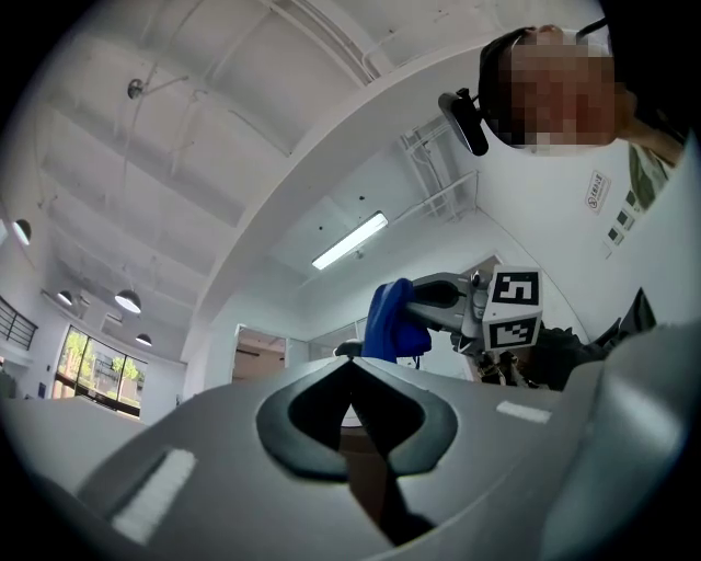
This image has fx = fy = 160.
true distance the cloth at (x=390, y=320) to the spot at (x=203, y=341): 330 cm
nearer item, the spot at (x=318, y=321) vs the spot at (x=395, y=389): The spot at (x=395, y=389)
Distance (the spot at (x=318, y=321), the spot at (x=227, y=205)): 255 cm
